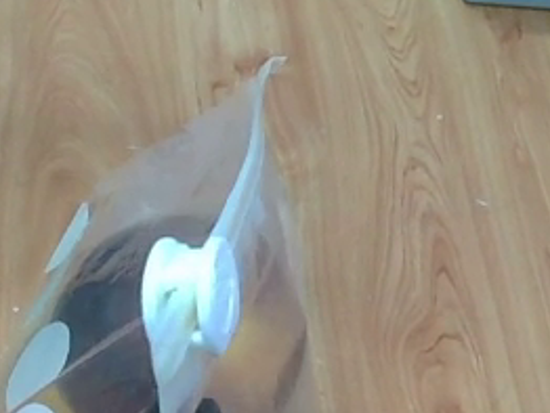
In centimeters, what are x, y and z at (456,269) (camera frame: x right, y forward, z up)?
(10.3, 47.4, -3.7)

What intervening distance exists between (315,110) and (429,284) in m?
0.131

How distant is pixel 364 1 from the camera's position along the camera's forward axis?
0.576 m

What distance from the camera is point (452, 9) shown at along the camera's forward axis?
1.928 feet

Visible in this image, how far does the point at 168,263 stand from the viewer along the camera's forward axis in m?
0.102

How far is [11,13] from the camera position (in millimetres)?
512

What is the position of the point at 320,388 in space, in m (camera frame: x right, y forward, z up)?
(0.023, 0.417, -0.094)

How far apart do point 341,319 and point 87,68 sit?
0.708ft

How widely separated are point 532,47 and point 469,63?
0.052m

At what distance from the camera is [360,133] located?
0.513 m

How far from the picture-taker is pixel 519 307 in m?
0.468

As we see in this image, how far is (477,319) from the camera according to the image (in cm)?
45.8

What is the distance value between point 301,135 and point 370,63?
0.259ft

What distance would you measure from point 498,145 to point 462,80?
53 mm

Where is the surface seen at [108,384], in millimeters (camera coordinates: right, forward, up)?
(-36, 172, -39)

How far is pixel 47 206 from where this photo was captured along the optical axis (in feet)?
1.454

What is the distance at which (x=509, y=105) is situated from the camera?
549 mm

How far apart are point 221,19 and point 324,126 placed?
0.101 meters
